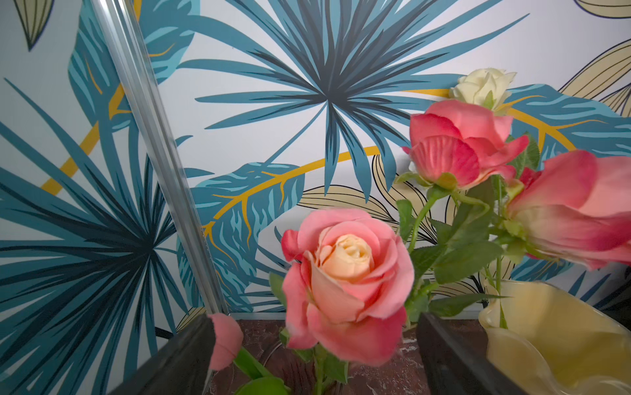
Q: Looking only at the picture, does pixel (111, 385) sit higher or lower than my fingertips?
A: In the picture, pixel (111, 385) appears lower than the fingertips.
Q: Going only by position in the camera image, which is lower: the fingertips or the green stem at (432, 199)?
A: The fingertips are lower in the camera image.
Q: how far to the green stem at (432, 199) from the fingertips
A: Around 4.9 inches, I'd say.
